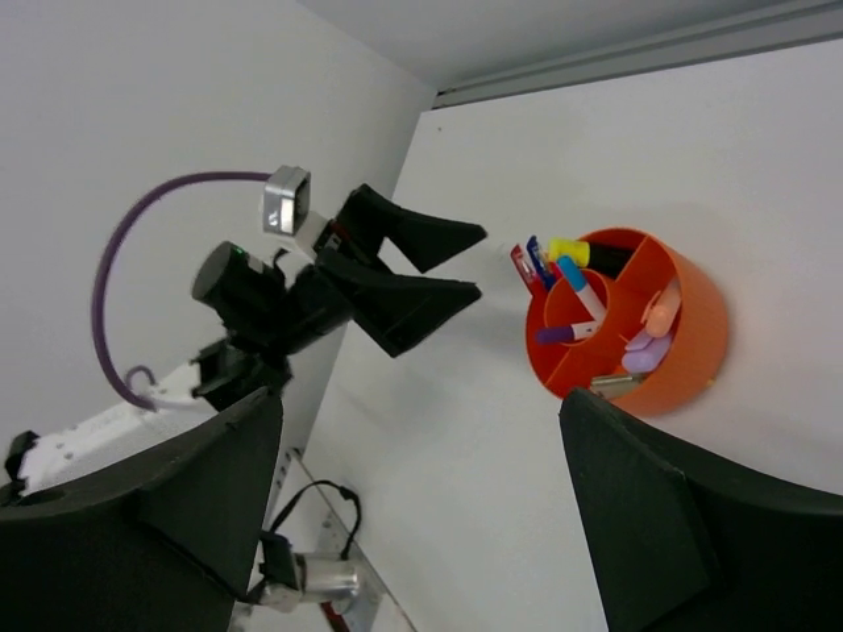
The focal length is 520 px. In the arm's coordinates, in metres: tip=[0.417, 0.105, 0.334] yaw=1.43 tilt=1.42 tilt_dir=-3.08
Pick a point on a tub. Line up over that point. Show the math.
Tub: at (692, 362)
Spot straight below the gripper: (829, 496)
Offset right in the picture ≈ -0.040 m
Offset up in the picture ≈ 0.093 m
Picture right, in the arm's axes = (cos(yaw), sin(yaw)) = (cos(1.43), sin(1.43)) = (0.140, 0.990)
Picture up, in the arm's axes = (-sin(yaw), cos(yaw)) = (-0.990, 0.140)
Move = offset right · picture right + offset up · picture up = -0.040 · (0.140, 0.990) + 0.093 · (-0.990, 0.140) = (-0.098, -0.027) m
Goal = tip + move = (0.417, 0.105) + (-0.098, -0.027) = (0.319, 0.078) m
Length of the move = √((-0.098)² + (-0.027)²) = 0.102 m
Already lined up (within 0.02 m)? 0.102 ≥ 0.02, so no
